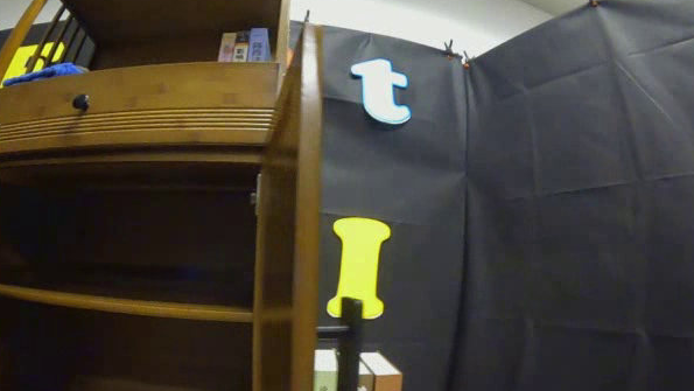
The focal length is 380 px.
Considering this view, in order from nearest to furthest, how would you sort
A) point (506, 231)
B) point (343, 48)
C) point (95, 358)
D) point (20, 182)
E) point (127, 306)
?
point (127, 306), point (20, 182), point (95, 358), point (506, 231), point (343, 48)

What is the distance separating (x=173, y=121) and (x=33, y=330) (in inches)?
26.43

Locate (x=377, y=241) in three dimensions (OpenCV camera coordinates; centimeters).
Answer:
(9.1, 15.1, 109.5)

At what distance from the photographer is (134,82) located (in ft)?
1.53

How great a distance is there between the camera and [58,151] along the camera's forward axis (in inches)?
16.46

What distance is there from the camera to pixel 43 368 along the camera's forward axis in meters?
0.58

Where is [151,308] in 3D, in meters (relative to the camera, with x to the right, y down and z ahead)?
(-0.244, 0.156, 0.399)

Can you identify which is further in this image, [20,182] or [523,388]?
[523,388]

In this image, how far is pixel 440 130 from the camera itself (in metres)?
1.25

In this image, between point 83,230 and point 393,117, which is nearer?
point 83,230

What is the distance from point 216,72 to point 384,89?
82.7 centimetres

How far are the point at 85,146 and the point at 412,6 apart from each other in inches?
62.18

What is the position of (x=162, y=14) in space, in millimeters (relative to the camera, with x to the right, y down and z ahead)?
(-457, -564, 795)

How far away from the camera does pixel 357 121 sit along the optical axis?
3.877 feet

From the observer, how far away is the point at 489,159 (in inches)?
45.41

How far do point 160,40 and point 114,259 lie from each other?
28.08 inches

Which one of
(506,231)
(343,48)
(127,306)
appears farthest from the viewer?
(343,48)

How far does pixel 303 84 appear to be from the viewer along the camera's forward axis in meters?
0.19

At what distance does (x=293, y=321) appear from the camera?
0.532ft

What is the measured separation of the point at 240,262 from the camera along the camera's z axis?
2.631 ft

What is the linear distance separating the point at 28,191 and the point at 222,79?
21.96 inches

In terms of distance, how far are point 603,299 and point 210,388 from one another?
3.132ft
